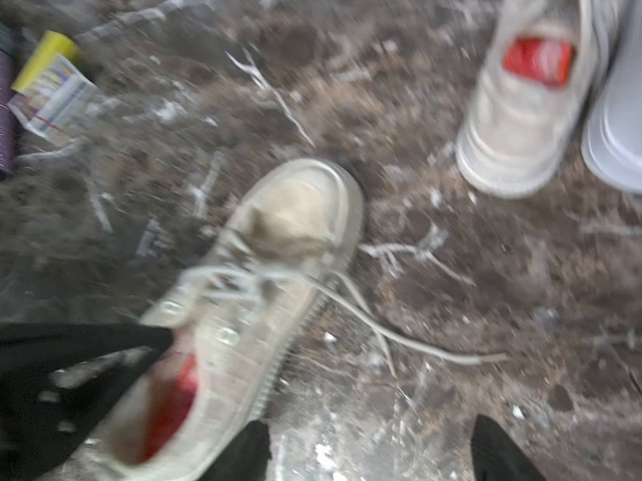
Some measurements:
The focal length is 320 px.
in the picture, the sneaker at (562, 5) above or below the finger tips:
above
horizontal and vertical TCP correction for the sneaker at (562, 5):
12.6 cm right, 13.1 cm up
